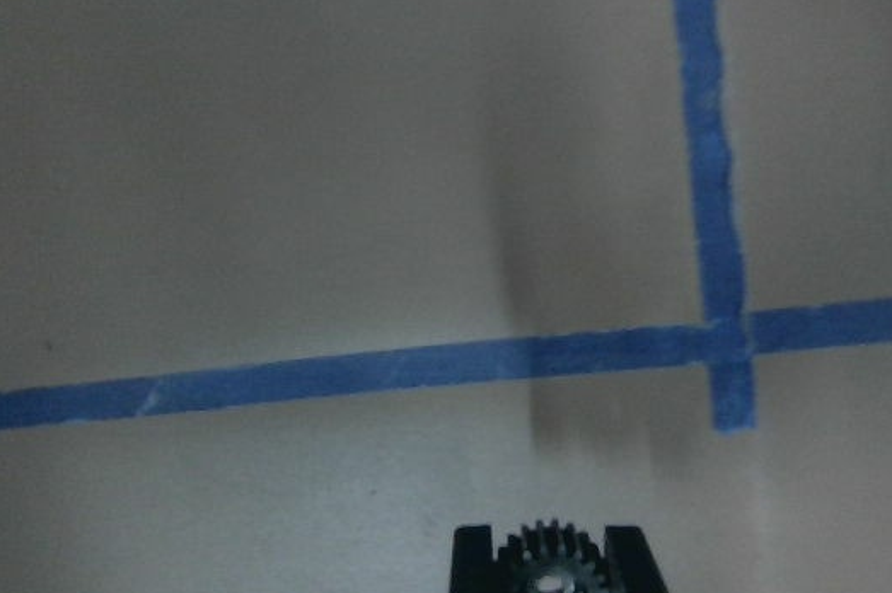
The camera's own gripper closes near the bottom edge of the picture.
The left/right displacement of the gear at pixel <553, 585> relative to the tool tip is 0.2 cm right.
The range from the camera to the gear at pixel <553, 585> is 16.9 cm.
